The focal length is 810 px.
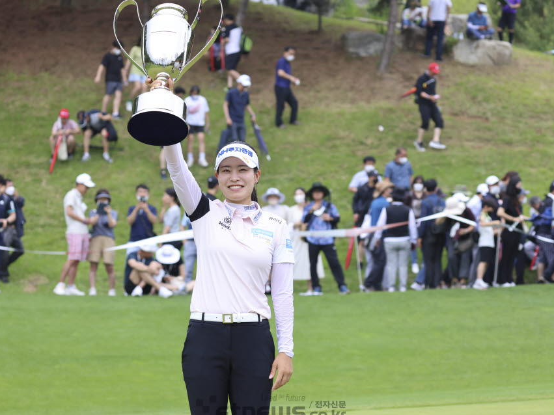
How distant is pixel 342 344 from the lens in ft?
35.7

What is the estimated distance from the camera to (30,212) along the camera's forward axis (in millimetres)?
18941

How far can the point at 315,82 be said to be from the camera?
2558 cm

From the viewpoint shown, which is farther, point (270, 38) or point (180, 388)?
point (270, 38)

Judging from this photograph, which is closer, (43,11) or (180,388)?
(180,388)

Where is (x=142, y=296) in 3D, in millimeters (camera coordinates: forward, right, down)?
(13680, -2277, 1513)

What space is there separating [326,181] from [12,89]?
33.8 ft

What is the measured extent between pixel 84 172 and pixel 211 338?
16.9 metres

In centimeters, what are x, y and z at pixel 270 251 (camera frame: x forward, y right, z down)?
(436, -4, 24)

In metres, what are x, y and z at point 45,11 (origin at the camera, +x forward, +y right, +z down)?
(28.93, -8.27, -7.02)

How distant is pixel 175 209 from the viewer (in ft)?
47.5

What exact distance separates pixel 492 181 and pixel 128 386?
9.17 metres

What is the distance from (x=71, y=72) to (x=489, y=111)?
12.9 m

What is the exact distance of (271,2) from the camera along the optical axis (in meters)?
35.2

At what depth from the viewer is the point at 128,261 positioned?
13.7 metres

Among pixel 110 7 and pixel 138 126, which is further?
pixel 110 7

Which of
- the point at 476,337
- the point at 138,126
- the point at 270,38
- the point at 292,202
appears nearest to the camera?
the point at 138,126

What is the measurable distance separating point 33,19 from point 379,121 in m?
13.0

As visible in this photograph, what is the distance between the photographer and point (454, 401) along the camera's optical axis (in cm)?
772

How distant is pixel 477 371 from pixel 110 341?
189 inches

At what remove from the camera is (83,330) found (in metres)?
11.4

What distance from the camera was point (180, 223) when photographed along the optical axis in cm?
1479

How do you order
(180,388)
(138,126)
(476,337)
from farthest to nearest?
(476,337), (180,388), (138,126)
